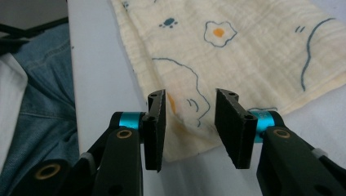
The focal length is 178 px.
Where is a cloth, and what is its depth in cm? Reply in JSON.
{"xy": [246, 53], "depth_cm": 13.8}
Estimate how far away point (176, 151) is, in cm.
11.0
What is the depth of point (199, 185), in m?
0.099
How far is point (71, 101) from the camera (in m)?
0.296
